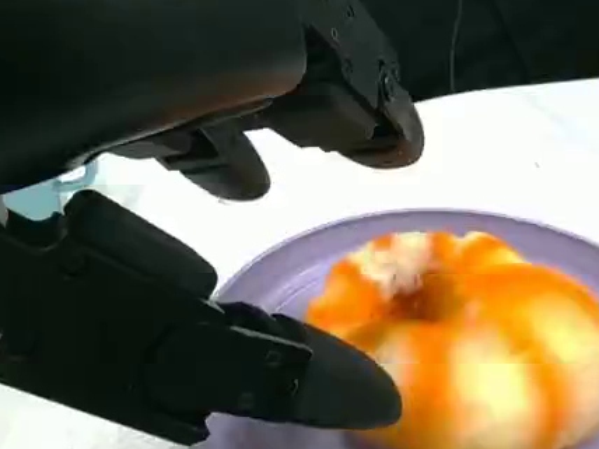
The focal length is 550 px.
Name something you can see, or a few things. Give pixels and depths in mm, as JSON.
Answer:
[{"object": "bread", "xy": [476, 348], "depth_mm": 152}]

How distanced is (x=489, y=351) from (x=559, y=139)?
0.299 m

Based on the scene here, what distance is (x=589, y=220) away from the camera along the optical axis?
304mm

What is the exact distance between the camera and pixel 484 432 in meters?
0.145

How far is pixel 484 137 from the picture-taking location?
0.408 meters

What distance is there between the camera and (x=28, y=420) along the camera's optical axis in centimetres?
21.1

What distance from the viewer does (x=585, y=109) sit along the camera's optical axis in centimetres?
44.3

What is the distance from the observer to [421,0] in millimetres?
718

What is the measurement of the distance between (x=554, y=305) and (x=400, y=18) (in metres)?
0.637

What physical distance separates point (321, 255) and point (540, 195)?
159 mm

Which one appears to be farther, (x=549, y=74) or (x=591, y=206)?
(x=549, y=74)

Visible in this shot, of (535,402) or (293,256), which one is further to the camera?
(293,256)

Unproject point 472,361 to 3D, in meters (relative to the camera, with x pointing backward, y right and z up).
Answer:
(-0.149, 0.047, -0.038)

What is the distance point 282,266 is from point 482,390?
0.119 metres

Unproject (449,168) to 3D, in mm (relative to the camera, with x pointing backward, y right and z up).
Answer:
(-369, 101, 38)

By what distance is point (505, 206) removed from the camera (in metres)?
0.323

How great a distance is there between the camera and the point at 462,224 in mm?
273

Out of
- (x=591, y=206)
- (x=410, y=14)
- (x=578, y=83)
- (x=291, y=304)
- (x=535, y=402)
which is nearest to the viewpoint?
(x=535, y=402)
